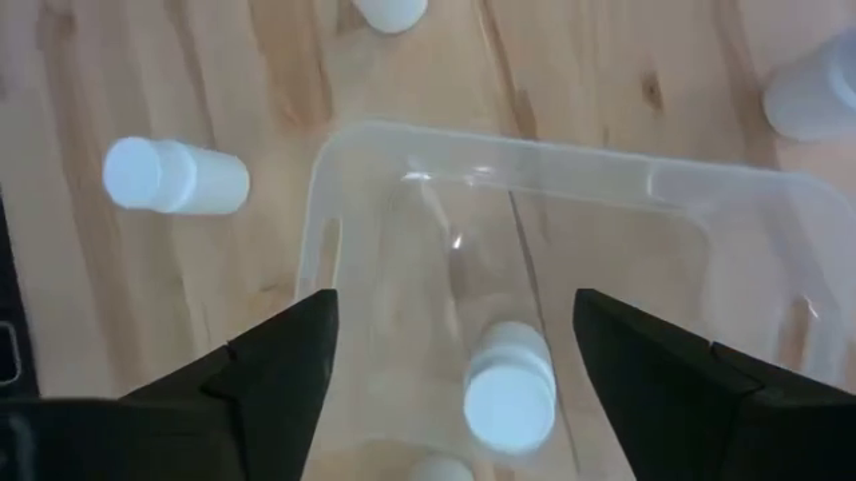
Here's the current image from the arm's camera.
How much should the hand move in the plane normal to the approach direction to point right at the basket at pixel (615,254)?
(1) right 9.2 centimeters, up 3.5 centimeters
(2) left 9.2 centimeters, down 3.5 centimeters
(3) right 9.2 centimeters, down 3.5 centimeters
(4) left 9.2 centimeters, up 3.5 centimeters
3

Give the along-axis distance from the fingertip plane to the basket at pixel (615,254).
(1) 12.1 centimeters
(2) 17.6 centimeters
1

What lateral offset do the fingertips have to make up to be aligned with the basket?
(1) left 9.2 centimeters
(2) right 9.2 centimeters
2

